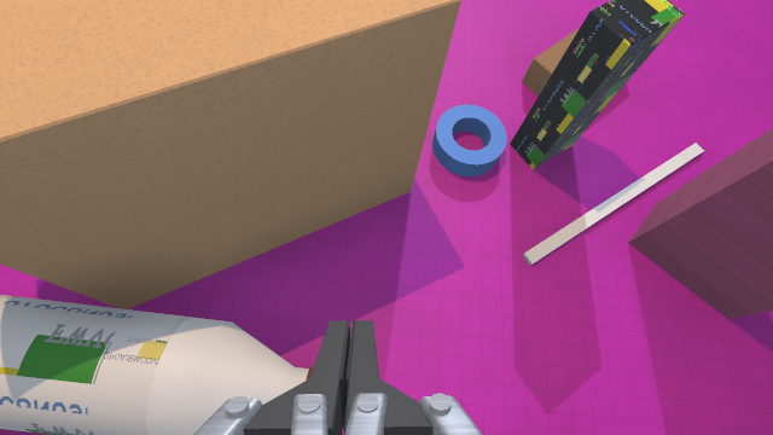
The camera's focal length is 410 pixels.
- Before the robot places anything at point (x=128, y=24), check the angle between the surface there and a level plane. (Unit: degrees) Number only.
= 0
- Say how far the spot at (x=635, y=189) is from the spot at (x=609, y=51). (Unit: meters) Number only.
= 0.152
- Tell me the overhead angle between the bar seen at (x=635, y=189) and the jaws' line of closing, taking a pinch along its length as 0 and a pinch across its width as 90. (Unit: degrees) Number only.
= 31
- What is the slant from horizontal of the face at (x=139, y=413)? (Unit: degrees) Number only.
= 32
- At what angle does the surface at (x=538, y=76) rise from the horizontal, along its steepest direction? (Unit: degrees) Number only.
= 90
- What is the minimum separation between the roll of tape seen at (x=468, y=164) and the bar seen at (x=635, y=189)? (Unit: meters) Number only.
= 0.072
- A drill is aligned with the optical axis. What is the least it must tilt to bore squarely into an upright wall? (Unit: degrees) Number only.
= 66
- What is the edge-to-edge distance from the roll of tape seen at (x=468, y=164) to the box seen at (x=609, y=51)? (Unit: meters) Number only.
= 0.010
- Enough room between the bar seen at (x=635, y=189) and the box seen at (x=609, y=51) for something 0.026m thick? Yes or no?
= yes
